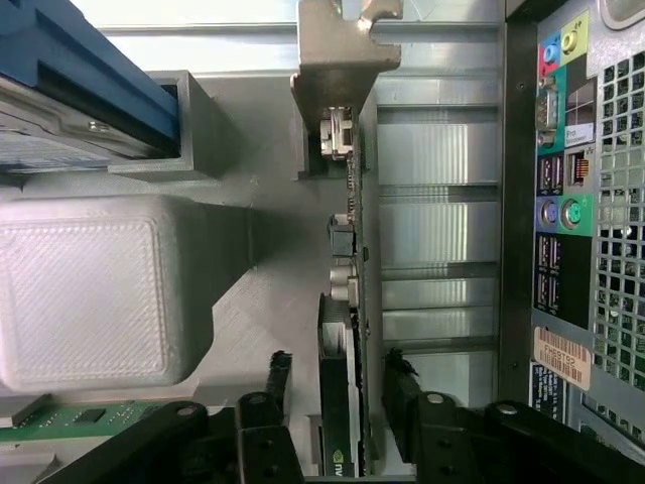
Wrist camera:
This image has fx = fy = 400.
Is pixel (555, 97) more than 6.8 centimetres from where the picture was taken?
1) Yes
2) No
1
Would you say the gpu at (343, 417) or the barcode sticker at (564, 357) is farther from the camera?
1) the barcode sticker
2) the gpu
1
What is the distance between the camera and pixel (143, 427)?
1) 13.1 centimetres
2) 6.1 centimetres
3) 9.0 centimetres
3
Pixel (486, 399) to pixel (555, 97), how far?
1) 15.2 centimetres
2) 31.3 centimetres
1
